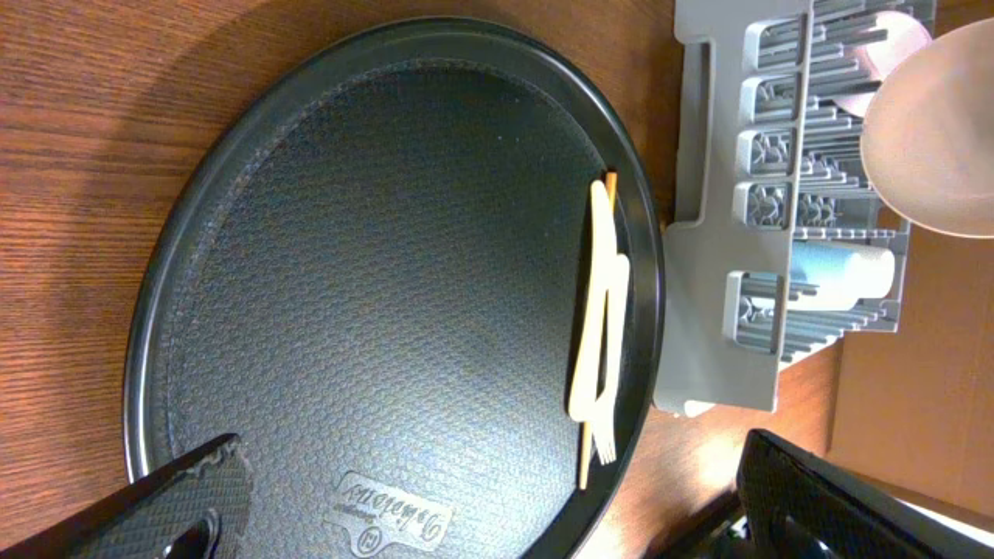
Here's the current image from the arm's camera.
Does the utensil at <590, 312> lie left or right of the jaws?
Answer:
Right.
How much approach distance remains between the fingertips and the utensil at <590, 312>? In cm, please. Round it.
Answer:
Around 25 cm.
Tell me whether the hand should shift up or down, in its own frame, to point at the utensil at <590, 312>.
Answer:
Down.
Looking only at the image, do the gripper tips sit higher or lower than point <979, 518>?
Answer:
Higher.
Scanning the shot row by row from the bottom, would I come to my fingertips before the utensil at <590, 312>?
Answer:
Yes.
